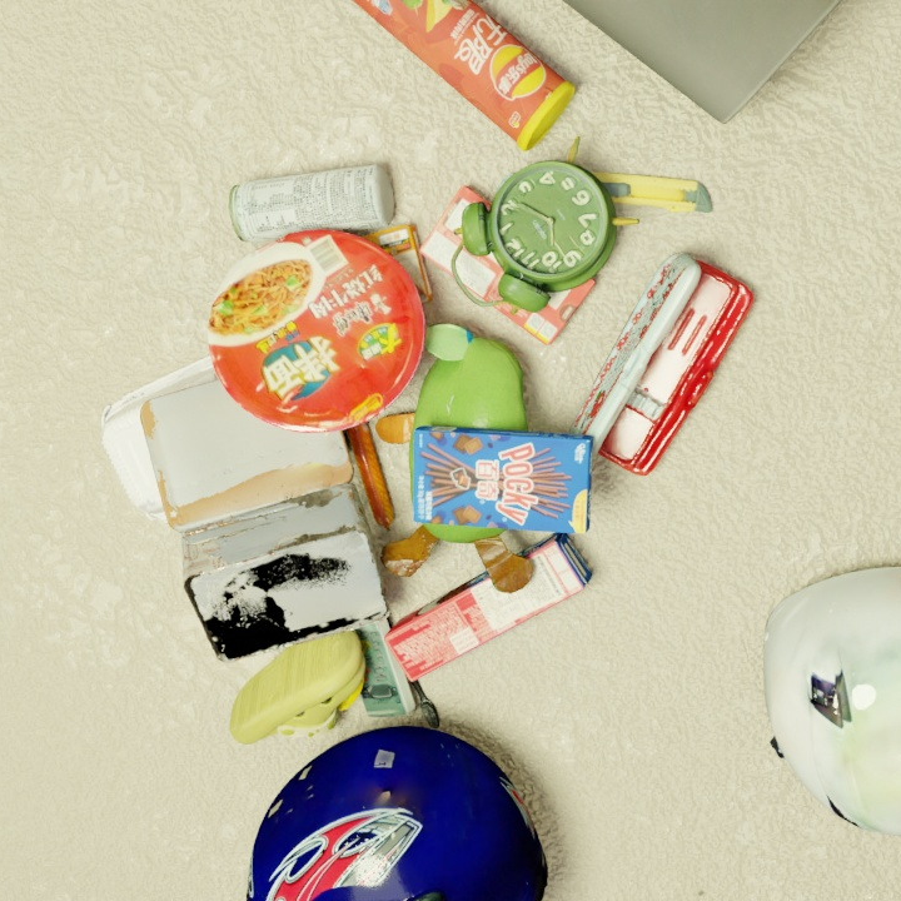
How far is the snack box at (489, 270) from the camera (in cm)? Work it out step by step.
Opposite edges: (440, 214), (572, 317)
Real size ≈ 15.5 cm
Size in the image = √((572 − 440)² + (317 − 214)²) = 167 px
Focal length ≈ 1150 px
Distance from the camera = focal length × real size / size in the image = 1150 × 15.5 / 167 = 106.7 cm
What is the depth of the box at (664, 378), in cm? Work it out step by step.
Opposite edges: (716, 266), (609, 459)
Real size ≈ 19.6 cm
Size in the image = √((716 − 609)² + (459 − 266)²) = 221 px
Distance from the camera = focal length × real size / size in the image = 1150 × 19.6 / 221 = 102.0 cm
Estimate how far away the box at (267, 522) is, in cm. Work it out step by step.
Opposite edges: (215, 379), (287, 645)
Real size ≈ 25.9 cm
Size in the image = √((287 − 215)² + (645 − 379)²) = 276 px
Distance from the camera = focal length × real size / size in the image = 1150 × 25.9 / 276 = 107.9 cm
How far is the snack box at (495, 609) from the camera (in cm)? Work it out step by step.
Opposite edges: (394, 656), (581, 555)
Real size ≈ 20.8 cm
Size in the image = √((581 − 394)² + (656 − 555)²) = 213 px
Distance from the camera = focal length × real size / size in the image = 1150 × 20.8 / 213 = 112.3 cm
